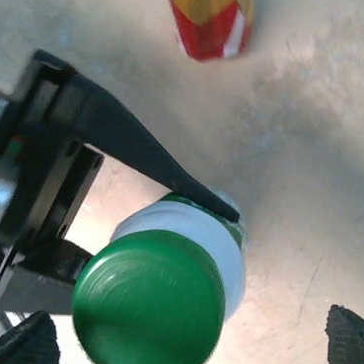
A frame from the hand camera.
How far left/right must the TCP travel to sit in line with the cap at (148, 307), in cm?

1.1cm left

